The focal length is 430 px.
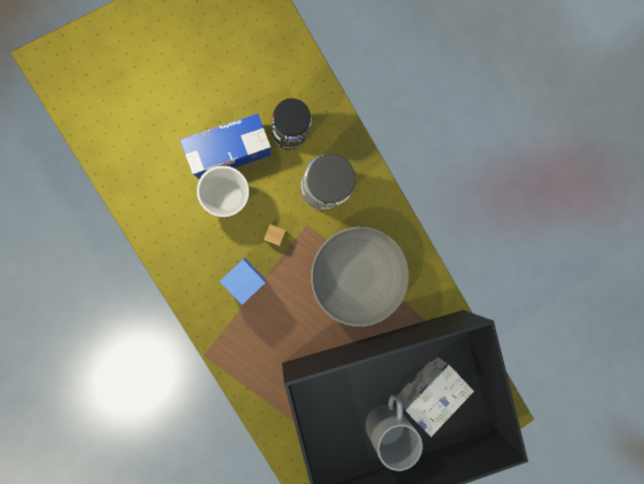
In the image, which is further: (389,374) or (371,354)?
(389,374)

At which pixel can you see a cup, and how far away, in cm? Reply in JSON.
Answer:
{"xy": [222, 190], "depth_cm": 81.6}

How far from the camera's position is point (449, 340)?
34.34 inches

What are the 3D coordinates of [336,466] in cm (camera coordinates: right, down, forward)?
(2.8, 43.6, 84.5)

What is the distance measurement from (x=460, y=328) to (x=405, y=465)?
261mm

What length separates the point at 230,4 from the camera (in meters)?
0.821

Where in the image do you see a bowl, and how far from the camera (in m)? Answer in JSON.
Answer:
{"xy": [359, 276], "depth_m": 0.848}

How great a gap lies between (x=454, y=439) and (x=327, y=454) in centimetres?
25.9

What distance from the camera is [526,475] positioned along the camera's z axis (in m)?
1.544

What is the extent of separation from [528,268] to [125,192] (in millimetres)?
1345

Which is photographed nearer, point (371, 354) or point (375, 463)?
point (371, 354)

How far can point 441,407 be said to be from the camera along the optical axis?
800 mm

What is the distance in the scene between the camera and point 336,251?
2.741 ft

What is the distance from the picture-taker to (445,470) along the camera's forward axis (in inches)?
31.31

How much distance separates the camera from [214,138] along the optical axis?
74.4cm

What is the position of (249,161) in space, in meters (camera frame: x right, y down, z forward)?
(-0.136, -0.151, 0.807)

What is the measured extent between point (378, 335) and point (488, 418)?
11.34 inches

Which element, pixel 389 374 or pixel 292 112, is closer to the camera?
pixel 292 112

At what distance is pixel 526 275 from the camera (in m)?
1.543

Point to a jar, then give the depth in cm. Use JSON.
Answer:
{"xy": [290, 124], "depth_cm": 72.0}
